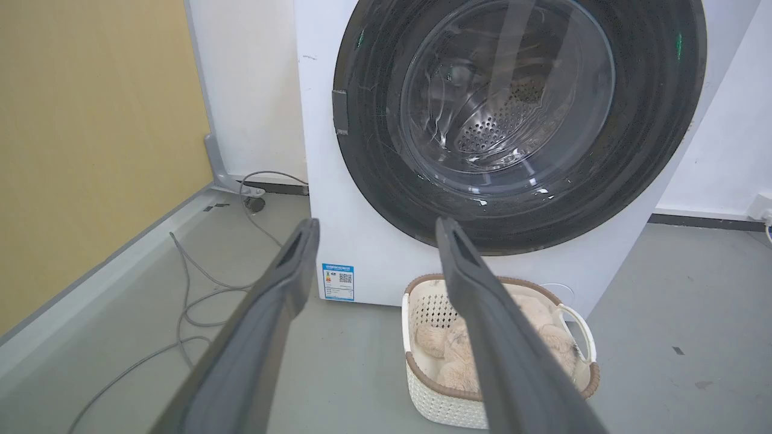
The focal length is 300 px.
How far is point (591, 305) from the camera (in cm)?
62.9
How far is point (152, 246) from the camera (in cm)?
88.4
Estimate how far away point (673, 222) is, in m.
1.05
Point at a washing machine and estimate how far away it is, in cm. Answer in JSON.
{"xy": [505, 112], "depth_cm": 49.4}
